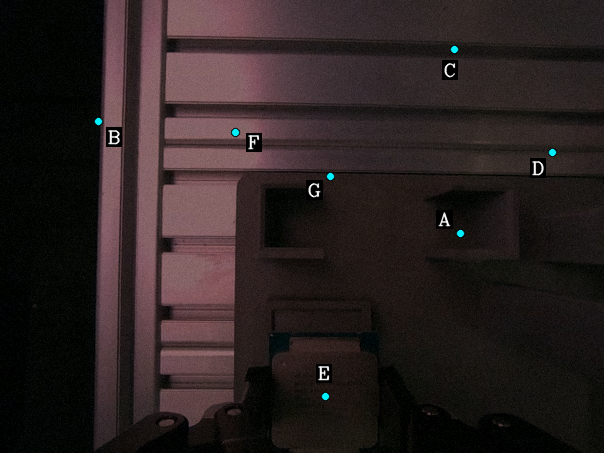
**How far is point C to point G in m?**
About 0.111m.

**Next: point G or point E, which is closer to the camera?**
It's point E.

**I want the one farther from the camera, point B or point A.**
Point B is more distant.

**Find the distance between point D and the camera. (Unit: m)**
About 0.226m.

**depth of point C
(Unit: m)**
The camera is 0.227m from point C.

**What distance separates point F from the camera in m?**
Depth: 0.223m.

